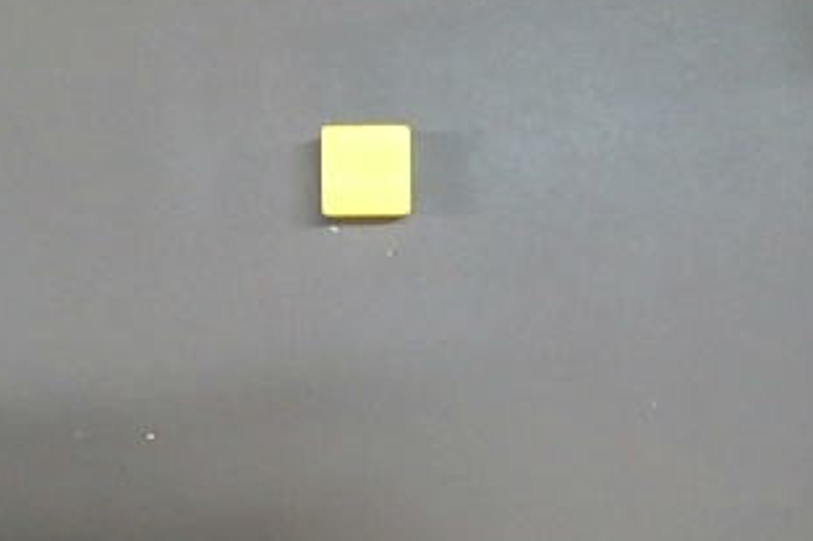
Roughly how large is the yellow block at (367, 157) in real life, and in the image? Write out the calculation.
Real span ≈ 4.9 cm
Edges: (367, 126), (367, 215)
Span in pixels = 215 − 126 = 89 px
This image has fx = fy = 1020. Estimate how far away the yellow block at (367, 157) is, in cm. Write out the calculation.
Distance from the camera = focal length × real span / span in pixels = 1020 × 4.9 / 89 = 56.2 cm
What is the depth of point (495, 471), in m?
0.634
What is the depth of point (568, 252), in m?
0.614
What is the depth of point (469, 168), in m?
0.608
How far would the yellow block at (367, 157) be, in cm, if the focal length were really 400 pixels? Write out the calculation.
Distance from the camera = focal length × real span / span in pixels = 400 × 4.9 / 89 = 22.0 cm
